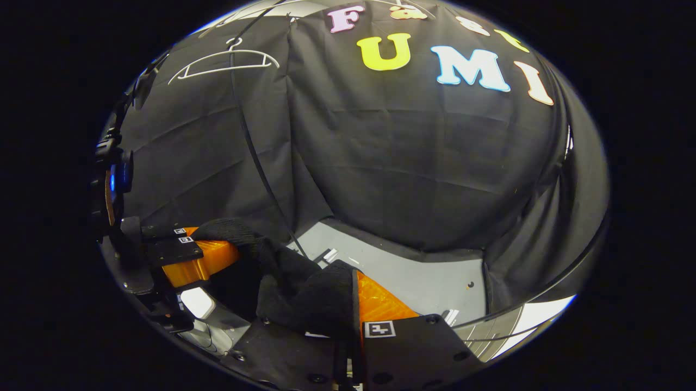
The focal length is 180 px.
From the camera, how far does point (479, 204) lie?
0.676 meters

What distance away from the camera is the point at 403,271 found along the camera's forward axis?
0.874 m

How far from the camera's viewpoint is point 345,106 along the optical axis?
2.406ft

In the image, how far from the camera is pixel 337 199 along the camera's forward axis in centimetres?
103.6

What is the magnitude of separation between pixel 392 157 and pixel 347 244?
25.36 inches

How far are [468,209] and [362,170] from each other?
1.938 ft

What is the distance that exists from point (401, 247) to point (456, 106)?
3.022 ft

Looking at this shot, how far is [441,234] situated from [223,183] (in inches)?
46.23

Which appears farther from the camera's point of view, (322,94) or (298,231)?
(298,231)

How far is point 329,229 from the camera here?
1.163m

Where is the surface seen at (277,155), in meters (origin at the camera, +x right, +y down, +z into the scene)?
(-0.403, -0.283, 0.892)

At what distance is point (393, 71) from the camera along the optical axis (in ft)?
1.803

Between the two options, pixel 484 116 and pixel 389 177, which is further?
pixel 389 177

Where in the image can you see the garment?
(310, 298)

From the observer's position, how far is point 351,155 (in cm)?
85.5

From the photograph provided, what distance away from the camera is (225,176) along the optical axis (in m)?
0.679

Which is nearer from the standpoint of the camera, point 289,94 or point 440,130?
point 440,130

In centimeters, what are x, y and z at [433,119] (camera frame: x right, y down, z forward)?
(35.5, -38.2, 60.0)
